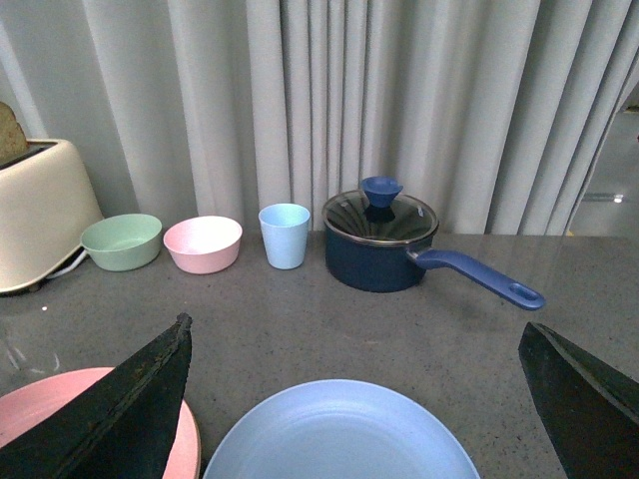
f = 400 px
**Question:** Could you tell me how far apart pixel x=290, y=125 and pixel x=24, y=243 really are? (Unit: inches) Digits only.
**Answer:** 16.3

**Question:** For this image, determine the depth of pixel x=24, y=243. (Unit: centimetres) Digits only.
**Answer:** 54.0

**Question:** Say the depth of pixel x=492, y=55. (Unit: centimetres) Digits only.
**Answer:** 57.0

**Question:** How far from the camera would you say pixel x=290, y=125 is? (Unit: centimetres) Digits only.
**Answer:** 62.4

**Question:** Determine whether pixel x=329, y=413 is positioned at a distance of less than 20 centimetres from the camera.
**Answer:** Nope.

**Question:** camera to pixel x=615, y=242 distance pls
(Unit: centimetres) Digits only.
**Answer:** 69.4

